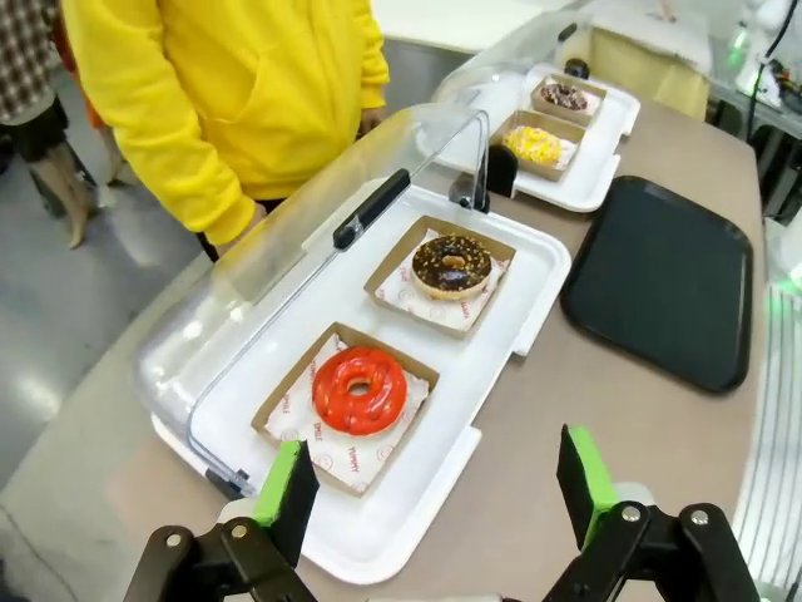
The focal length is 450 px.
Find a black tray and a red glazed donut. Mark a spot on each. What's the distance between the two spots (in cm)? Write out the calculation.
Black tray: at (658, 285), depth: about 53.6 cm
Red glazed donut: at (357, 414), depth: about 40.7 cm
Offset in the image plane: about 40.2 cm
Depth offset = 53.6 - 40.7 = 12.9 cm
Straight-line distance = sqrt(offset in the image plane^2 + depth offset^2) = sqrt(40.2^2 + 12.9^2) = 42.2 cm
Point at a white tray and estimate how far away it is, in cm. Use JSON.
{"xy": [364, 538], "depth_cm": 37.0}
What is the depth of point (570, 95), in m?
0.768
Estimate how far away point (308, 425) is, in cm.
43.5
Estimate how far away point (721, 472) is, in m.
0.381
